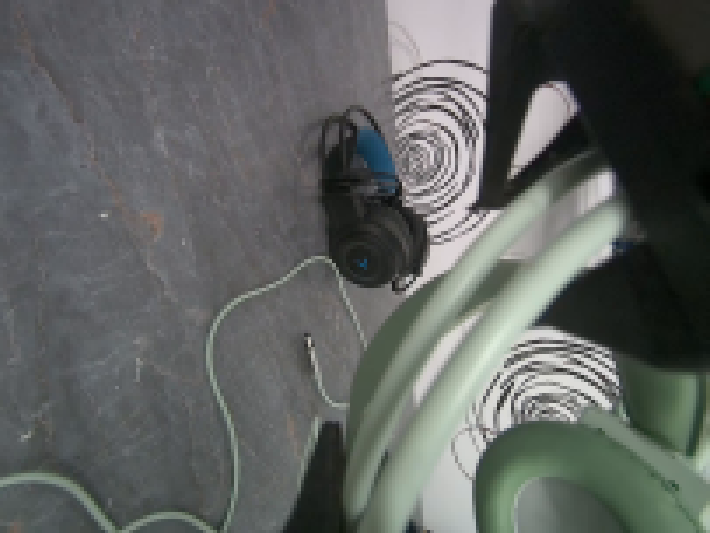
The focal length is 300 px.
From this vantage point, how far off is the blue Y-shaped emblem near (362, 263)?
354 mm
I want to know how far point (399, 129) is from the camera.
599 mm
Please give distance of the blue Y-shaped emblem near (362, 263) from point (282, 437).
197 mm
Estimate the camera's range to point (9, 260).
158 mm
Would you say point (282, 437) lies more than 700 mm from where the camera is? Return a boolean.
false
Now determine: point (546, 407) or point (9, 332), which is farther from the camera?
point (546, 407)
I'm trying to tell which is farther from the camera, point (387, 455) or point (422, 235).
point (422, 235)
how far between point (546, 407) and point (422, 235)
384 mm
